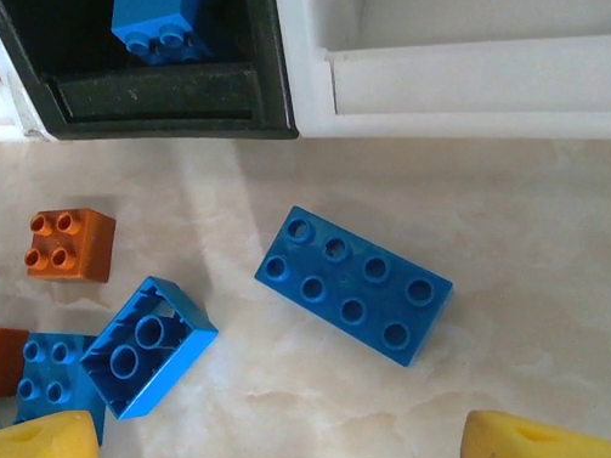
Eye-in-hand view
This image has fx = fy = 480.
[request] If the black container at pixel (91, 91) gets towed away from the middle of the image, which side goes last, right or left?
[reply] Right.
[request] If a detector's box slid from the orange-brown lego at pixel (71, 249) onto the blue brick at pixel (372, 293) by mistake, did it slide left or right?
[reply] Right.
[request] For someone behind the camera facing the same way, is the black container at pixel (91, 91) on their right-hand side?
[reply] No.
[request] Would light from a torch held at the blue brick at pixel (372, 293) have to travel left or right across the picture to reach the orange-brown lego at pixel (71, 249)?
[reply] Left.
